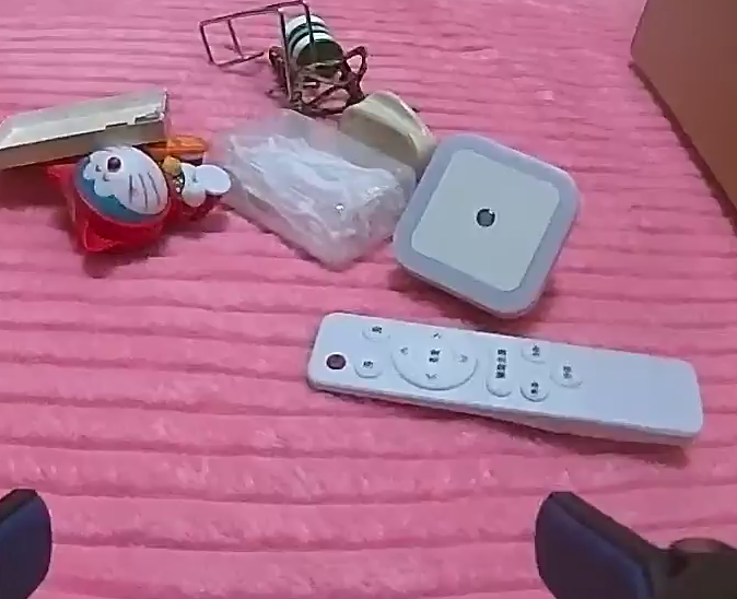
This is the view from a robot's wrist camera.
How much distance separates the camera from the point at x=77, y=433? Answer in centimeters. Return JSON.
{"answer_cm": 26.0}

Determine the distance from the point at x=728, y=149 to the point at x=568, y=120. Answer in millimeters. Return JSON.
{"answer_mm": 103}

